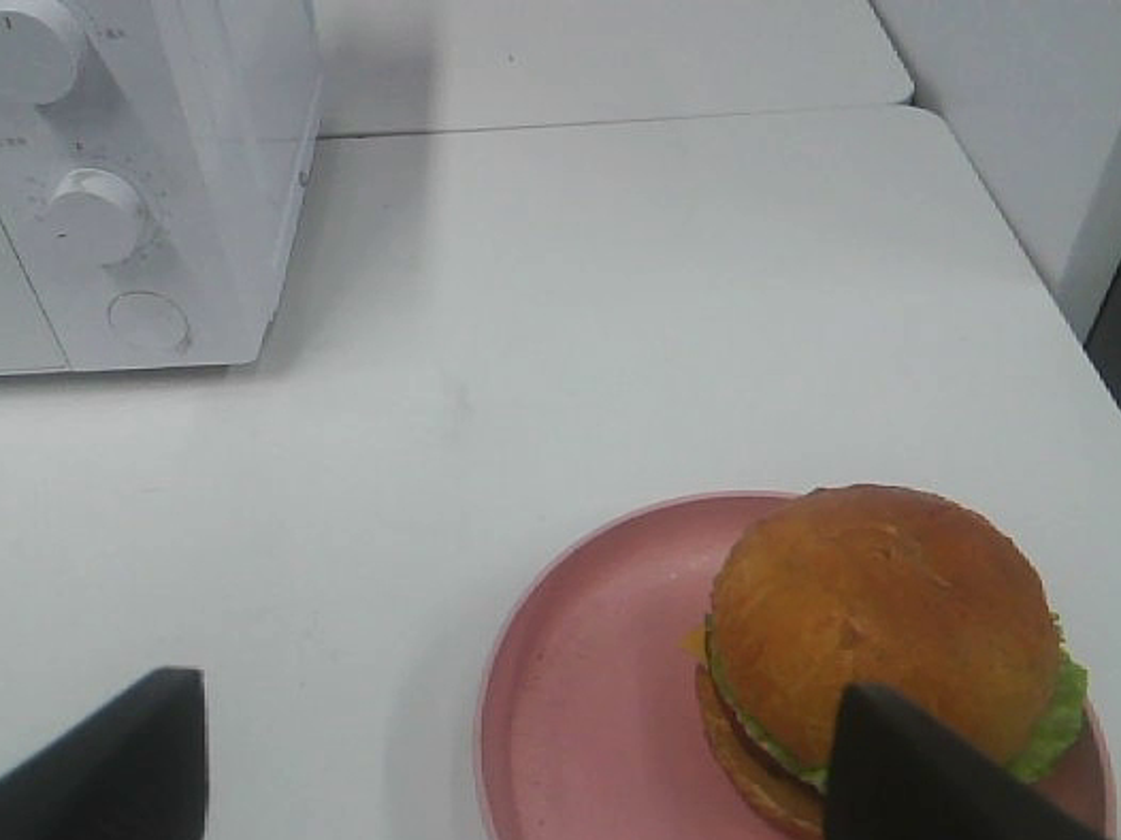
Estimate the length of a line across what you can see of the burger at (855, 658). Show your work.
Actual size: about 11.4 cm
Edges: (702, 705), (1047, 601)
Apparent size = sqrt((1047 - 702)^2 + (705 - 601)^2) = 360 px
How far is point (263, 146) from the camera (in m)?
0.548
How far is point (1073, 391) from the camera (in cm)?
50.4
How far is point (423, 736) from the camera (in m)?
0.396
